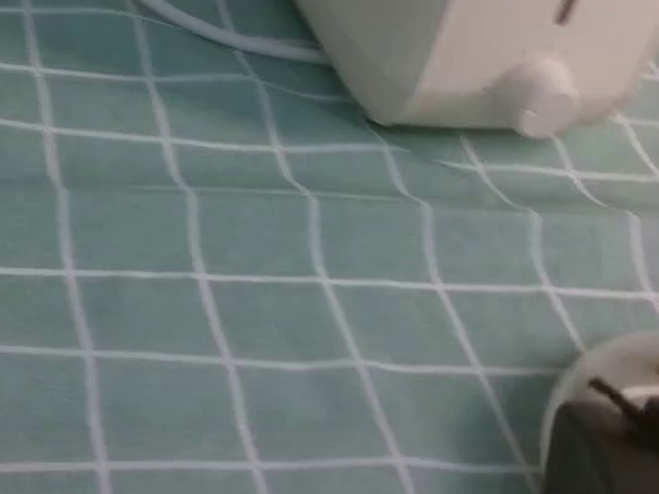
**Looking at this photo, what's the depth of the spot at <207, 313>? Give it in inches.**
15.0 inches.

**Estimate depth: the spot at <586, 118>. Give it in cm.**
Maybe 51.1 centimetres.

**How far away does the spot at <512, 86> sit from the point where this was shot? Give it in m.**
About 0.474 metres from the camera.

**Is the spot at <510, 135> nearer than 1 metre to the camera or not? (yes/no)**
Yes

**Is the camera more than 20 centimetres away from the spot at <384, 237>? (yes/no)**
Yes

